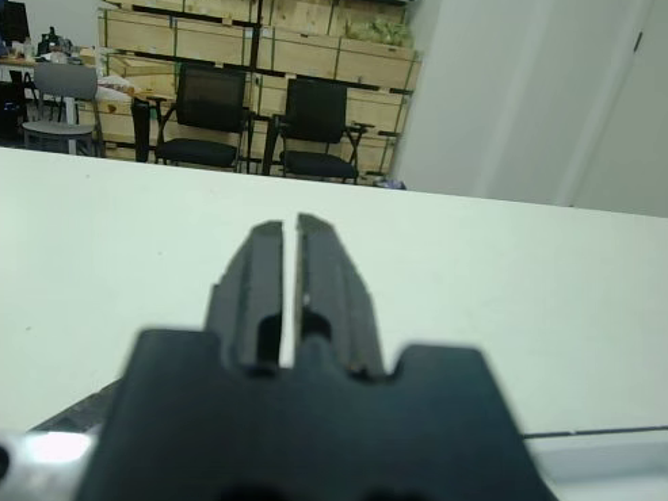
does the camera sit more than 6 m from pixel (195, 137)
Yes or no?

no

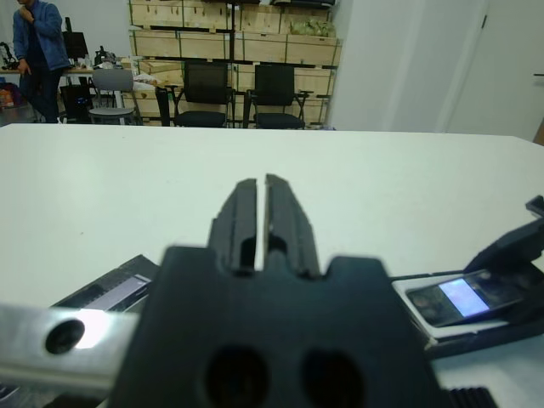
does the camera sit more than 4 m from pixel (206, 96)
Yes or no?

no

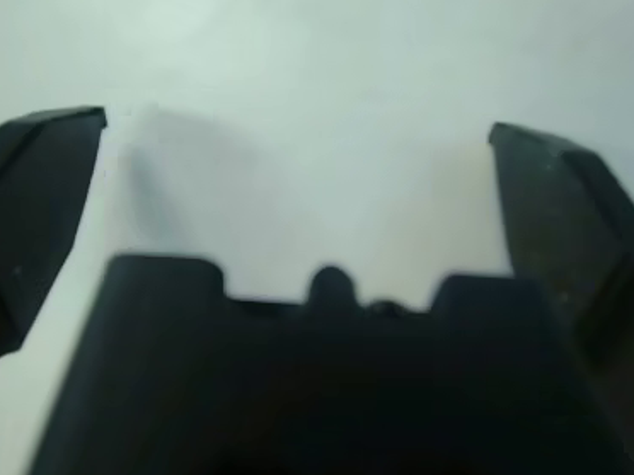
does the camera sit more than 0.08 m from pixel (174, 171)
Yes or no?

yes

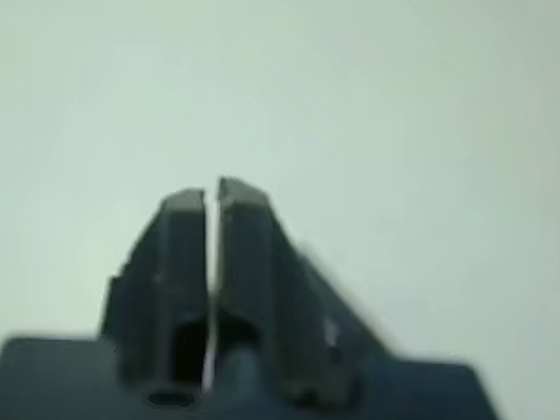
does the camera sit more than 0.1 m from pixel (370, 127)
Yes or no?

yes

